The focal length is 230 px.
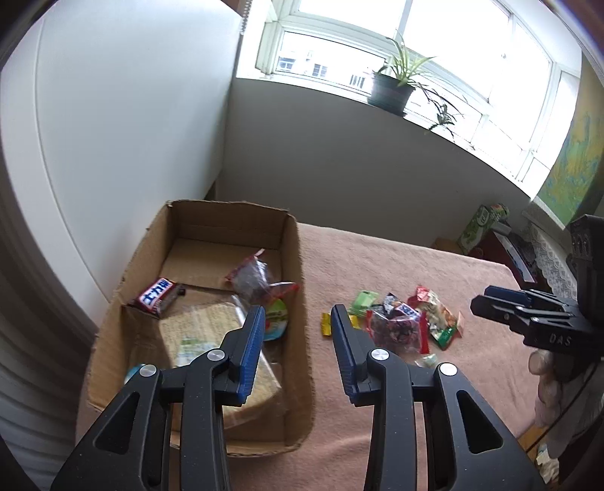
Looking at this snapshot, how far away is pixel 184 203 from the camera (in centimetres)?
26.4

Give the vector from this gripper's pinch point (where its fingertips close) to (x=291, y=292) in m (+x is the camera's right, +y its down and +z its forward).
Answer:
(-0.006, 0.006, 0.099)

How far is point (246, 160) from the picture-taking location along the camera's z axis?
2.328 ft

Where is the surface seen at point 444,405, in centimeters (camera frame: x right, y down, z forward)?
(4.5, 4.7, 4.9)

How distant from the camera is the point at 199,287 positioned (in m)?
0.248

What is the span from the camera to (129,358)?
162 millimetres

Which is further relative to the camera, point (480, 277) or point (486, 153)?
point (486, 153)

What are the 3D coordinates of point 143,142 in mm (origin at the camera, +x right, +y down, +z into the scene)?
(-204, -144, 234)

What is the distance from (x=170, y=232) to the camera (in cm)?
26.8

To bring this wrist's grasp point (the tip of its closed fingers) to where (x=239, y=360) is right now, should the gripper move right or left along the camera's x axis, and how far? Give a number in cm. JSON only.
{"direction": "left", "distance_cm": 1.9}

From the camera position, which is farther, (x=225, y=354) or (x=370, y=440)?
(x=370, y=440)

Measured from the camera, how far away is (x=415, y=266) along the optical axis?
0.367 meters

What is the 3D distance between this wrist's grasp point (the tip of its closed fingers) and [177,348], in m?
0.112

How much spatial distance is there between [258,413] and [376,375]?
0.123 meters

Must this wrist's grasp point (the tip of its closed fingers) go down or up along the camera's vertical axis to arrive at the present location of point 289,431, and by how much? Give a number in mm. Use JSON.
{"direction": "down", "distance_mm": 115}

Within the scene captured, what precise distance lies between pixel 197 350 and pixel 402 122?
786 millimetres

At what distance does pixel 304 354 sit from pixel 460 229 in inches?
42.66

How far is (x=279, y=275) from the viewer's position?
0.287 metres

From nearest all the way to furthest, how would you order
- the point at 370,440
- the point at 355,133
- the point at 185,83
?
the point at 370,440, the point at 185,83, the point at 355,133

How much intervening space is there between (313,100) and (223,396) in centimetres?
71.5

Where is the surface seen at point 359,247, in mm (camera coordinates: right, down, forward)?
(100, -6, 367)

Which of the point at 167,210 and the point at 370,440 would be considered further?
the point at 167,210

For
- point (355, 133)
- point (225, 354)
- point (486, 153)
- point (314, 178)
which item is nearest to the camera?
point (225, 354)

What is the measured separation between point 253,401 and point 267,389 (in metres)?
0.014

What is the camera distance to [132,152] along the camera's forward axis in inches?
8.49

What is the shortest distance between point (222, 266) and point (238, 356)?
218 millimetres

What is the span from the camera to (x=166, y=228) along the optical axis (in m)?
0.256
